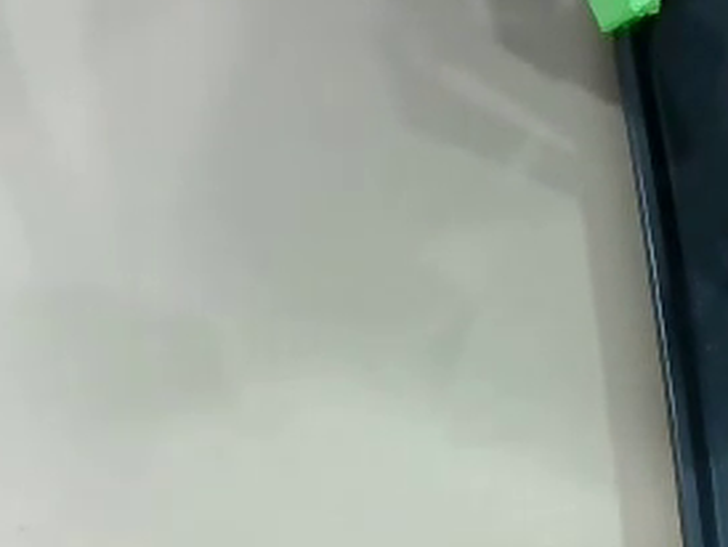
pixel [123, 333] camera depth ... 259 mm
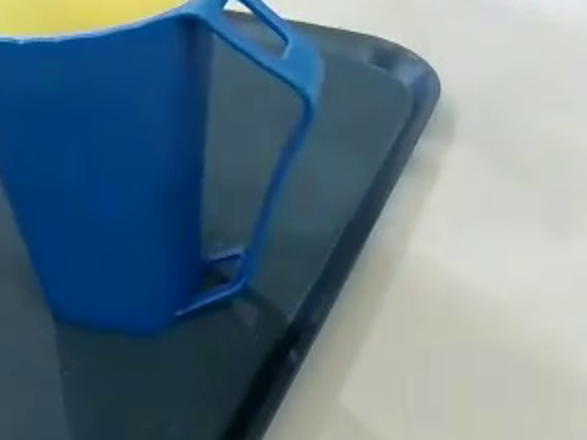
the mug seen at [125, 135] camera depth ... 192 mm
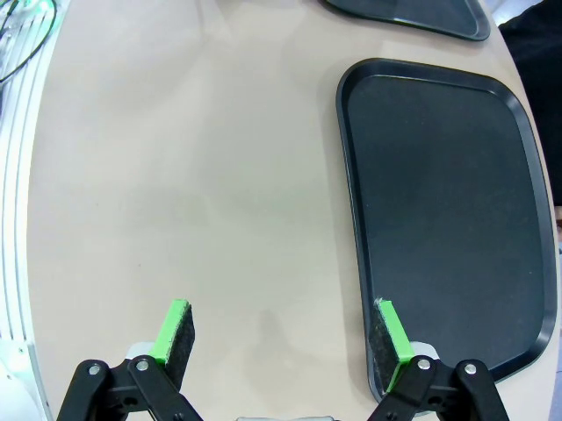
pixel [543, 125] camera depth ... 326 mm
